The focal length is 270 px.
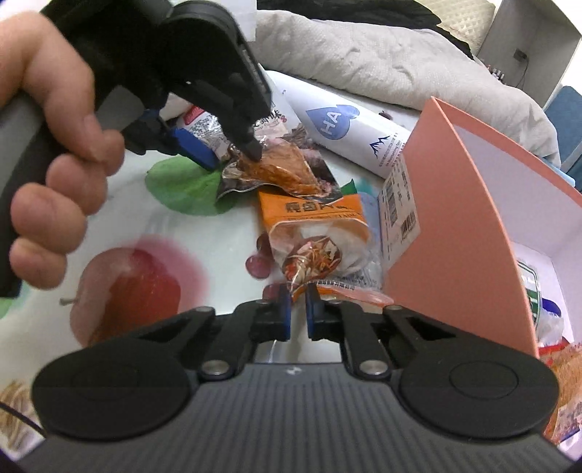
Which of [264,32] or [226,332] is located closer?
[226,332]

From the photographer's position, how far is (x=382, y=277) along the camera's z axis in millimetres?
202

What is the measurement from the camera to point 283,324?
0.090 metres

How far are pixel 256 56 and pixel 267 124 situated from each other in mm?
227

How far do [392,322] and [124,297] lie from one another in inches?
6.57

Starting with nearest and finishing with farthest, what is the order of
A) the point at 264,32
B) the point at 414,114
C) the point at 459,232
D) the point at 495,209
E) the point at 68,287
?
the point at 495,209, the point at 459,232, the point at 68,287, the point at 264,32, the point at 414,114

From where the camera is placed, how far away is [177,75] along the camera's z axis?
0.123m

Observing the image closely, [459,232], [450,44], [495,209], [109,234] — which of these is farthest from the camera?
[450,44]

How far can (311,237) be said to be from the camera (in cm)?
17.2

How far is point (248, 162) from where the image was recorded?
0.213 metres

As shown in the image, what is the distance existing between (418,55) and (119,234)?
1.899ft

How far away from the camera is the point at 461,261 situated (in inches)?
4.43

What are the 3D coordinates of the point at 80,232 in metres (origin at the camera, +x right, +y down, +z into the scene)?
(-0.083, 0.003, 0.080)

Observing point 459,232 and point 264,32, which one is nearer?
point 459,232

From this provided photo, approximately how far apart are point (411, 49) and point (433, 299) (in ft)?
1.768

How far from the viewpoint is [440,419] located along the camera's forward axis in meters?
0.036

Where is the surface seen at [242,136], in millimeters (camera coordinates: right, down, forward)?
(-37, -62, 180)

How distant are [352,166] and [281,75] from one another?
0.133m

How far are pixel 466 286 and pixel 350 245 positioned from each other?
8.5cm

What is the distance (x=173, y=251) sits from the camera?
0.603 feet

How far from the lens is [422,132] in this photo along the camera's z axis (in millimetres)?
185

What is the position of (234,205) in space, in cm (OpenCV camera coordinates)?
(-5.0, -1.7, 22.0)

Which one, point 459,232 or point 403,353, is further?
point 459,232
